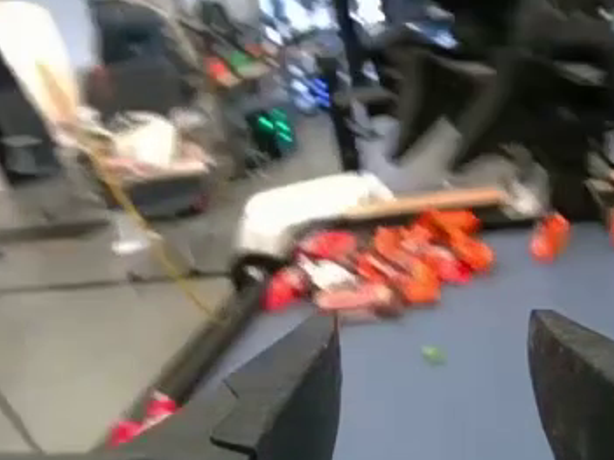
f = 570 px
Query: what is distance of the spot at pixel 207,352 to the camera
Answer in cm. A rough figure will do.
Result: around 59 centimetres
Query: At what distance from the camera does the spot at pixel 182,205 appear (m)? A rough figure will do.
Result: around 3.36 metres
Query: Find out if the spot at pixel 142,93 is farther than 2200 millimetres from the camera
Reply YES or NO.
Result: YES
